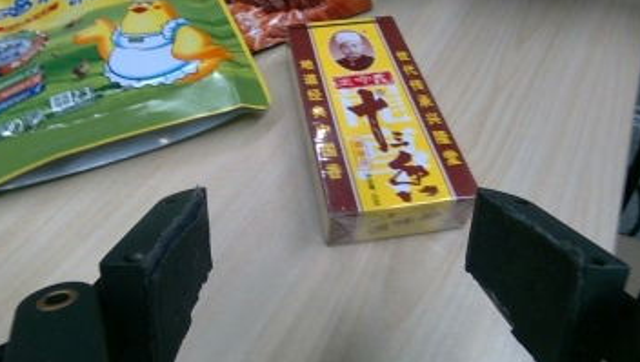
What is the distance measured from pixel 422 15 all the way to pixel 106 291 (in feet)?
0.830

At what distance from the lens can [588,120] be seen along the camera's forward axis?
0.680 ft

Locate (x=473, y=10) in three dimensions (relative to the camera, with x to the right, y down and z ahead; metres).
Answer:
(0.101, -0.112, 0.264)

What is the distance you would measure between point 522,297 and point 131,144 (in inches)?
6.43

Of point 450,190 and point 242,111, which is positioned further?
point 242,111

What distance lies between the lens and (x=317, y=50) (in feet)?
0.642

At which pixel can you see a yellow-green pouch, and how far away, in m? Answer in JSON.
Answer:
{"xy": [84, 71], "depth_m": 0.178}

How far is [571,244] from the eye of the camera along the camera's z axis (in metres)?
0.070

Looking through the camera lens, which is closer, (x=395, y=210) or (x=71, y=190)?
(x=395, y=210)

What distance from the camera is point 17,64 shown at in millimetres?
183

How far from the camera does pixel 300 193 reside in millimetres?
174

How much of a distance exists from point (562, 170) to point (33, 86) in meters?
0.246

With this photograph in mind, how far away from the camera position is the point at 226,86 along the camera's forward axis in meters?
0.184

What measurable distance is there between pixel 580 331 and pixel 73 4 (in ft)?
0.859

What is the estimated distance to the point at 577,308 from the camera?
0.220 ft

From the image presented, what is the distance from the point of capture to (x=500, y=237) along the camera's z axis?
3.41 inches

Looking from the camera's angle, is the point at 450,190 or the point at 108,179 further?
the point at 108,179

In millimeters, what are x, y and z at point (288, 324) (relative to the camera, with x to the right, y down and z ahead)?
(-12, 51, 140)
